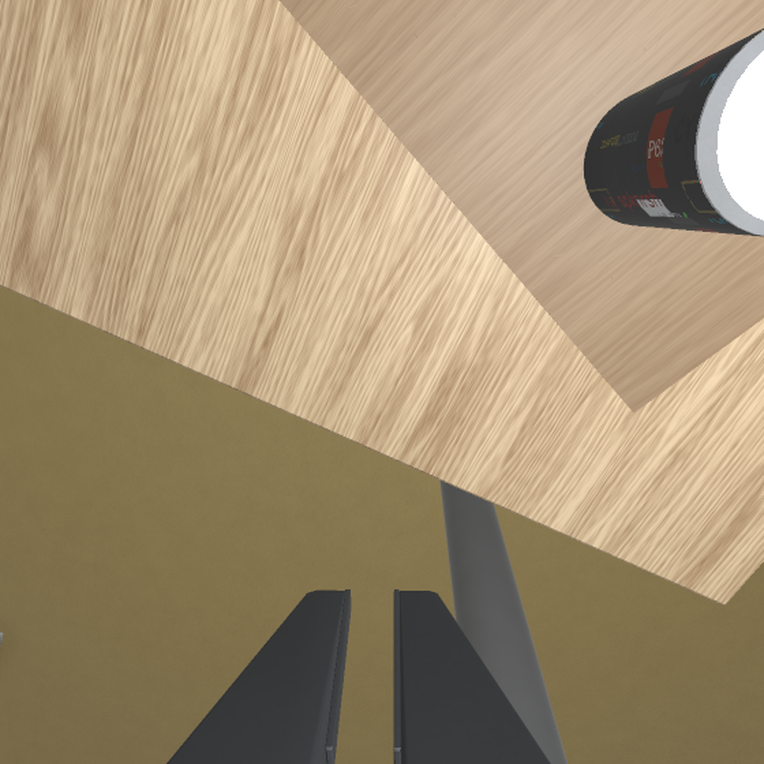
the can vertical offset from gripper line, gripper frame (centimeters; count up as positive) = 8.2
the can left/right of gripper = right
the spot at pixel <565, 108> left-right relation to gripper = right
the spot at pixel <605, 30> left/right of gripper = right
